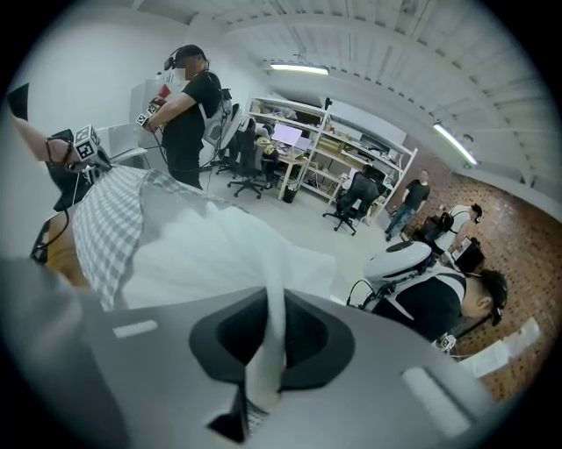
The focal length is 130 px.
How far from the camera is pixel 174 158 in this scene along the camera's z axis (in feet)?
2.875

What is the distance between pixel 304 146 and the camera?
105.92 inches

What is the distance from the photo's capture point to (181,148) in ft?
2.829

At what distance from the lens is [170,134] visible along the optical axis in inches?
29.92

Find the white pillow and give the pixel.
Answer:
(263, 352)

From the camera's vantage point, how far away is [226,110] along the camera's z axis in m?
0.942

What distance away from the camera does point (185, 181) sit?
3.377 feet

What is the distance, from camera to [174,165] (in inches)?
35.81

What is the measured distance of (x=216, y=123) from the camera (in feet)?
3.107
